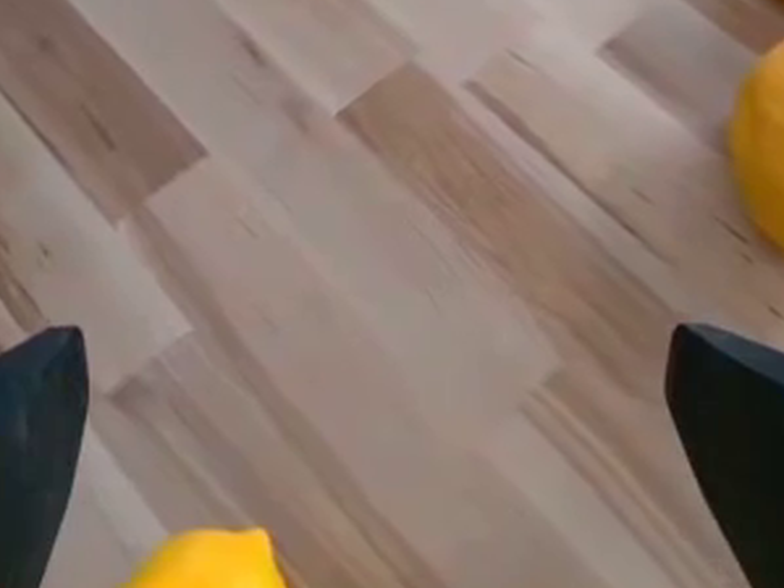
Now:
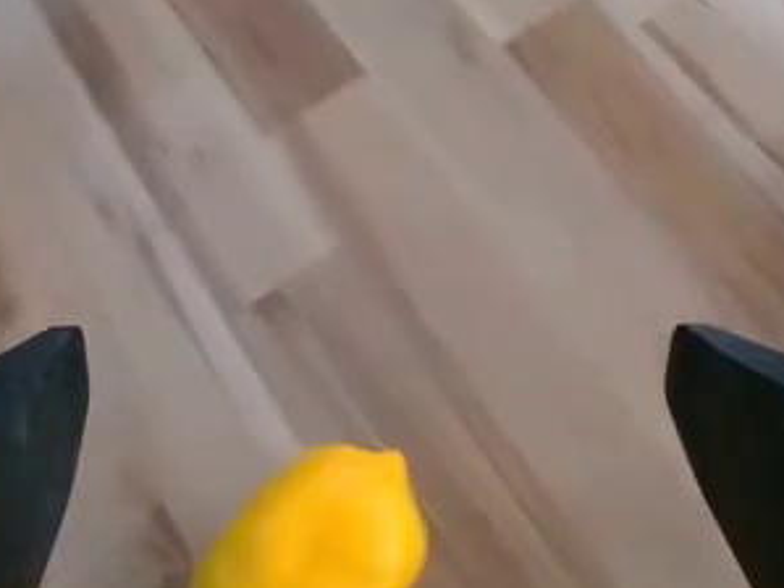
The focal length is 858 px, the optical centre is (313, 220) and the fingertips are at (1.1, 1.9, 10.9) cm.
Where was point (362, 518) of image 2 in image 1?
out of view
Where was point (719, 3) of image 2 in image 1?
[533, 59]
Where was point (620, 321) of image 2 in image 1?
[472, 376]
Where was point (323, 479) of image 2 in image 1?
[188, 565]
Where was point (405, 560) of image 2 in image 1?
out of view
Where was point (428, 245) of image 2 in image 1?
[281, 317]
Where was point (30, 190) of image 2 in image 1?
out of view
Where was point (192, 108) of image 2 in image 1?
[36, 202]
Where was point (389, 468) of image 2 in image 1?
[254, 548]
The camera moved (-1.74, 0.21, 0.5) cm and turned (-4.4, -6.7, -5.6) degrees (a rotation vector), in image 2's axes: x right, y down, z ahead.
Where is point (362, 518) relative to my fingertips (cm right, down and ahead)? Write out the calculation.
Same point in image 1: out of view, so can't triangulate
Depth by eye ≈ 21.2 cm
Right of the camera = (x − centre x) × depth / focal length = (362 − 313) × 21.2 / 858 = 1.2 cm
Down from the camera = (y − centre y) × depth / focal length = (518 − 220) × 21.2 / 858 = 7.4 cm
From the fingertips = (right, down, depth) − fingertips = (1.2, 7.4, 21.2) − (1.1, 1.9, 10.9) = (0.1, 5.5, 10.3) cm
Would the fingertips close on that exact spot? no
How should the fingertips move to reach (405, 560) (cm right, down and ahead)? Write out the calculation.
Same point in image 1: out of view, so can't triangulate
Depth by eye ≈ 21.3 cm
Right of the camera = (x − centre x) × depth / focal length = (405 − 313) × 21.3 / 858 = 2.3 cm
Down from the camera = (y − centre y) × depth / focal length = (560 − 220) × 21.3 / 858 = 8.4 cm
From the fingertips = (right, down, depth) − fingertips = (2.3, 8.4, 21.3) − (1.1, 1.9, 10.9) = (1.2, 6.5, 10.4) cm
Would the fingertips close on that exact spot? no
